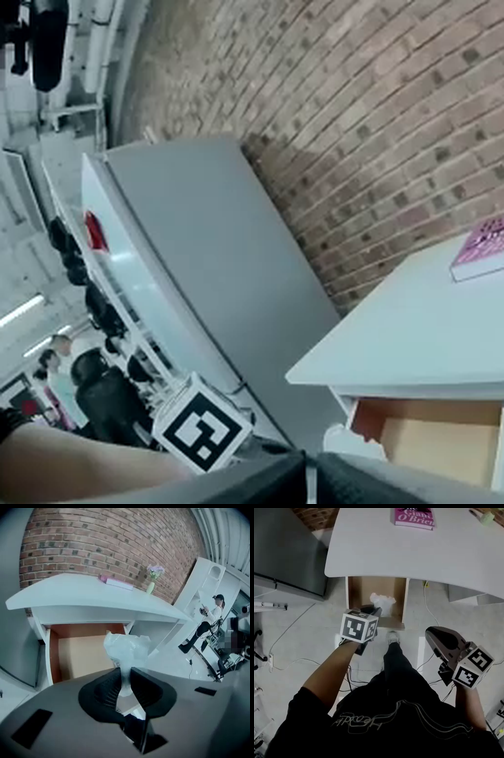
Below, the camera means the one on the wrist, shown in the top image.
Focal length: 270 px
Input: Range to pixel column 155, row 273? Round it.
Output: About 83 centimeters
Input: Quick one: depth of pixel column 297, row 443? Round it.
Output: About 81 centimeters
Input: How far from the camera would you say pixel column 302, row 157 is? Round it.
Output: About 106 centimeters
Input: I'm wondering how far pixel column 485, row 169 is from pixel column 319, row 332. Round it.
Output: About 81 centimeters
